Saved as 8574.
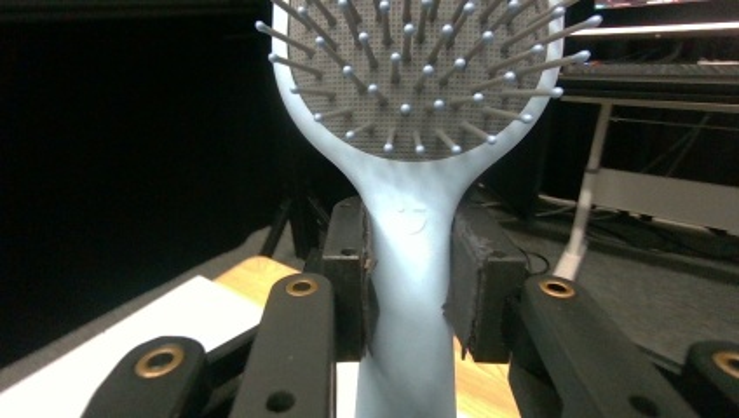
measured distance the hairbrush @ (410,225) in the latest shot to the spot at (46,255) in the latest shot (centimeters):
116.6
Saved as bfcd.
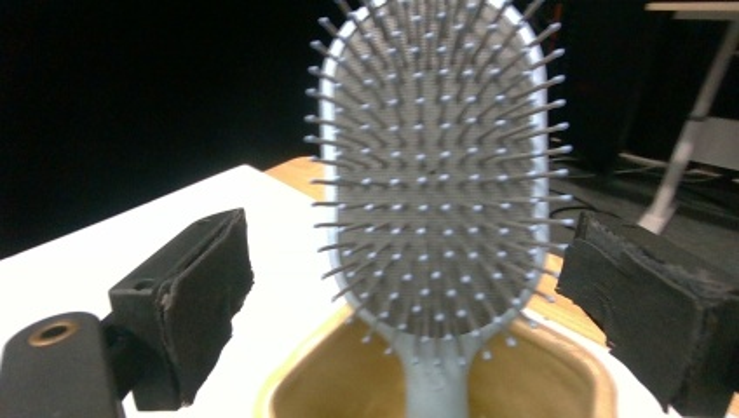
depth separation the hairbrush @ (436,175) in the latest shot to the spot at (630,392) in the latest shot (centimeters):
10.2
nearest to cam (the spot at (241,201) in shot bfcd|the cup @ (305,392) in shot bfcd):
cup @ (305,392) in shot bfcd
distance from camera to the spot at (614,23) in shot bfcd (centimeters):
133.6
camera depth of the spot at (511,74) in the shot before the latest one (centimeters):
8.1
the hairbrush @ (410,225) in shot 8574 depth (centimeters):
9.1
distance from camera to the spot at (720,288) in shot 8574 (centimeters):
138.1
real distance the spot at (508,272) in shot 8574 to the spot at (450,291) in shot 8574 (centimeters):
2.2
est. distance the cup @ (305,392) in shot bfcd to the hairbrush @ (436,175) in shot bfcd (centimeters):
8.0
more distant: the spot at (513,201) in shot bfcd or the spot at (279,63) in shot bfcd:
spot at (279,63) in shot bfcd
